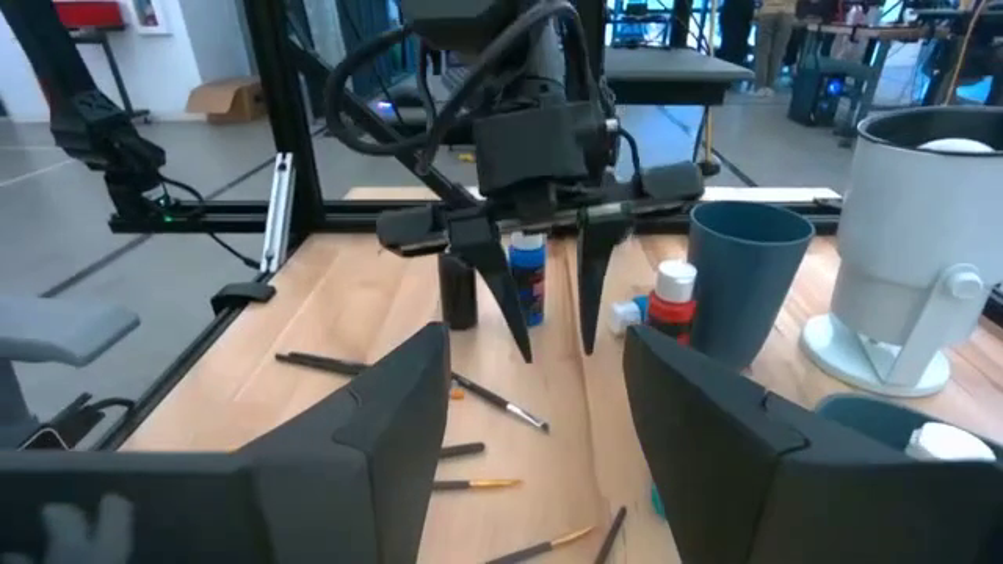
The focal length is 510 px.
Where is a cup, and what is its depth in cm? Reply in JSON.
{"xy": [743, 259], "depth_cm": 35.1}
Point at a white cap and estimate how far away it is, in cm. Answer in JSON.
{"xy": [677, 273], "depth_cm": 35.8}
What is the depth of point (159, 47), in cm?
448.7
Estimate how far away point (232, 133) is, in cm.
451.1
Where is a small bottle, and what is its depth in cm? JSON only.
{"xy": [669, 303], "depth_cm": 36.6}
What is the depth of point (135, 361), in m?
1.784
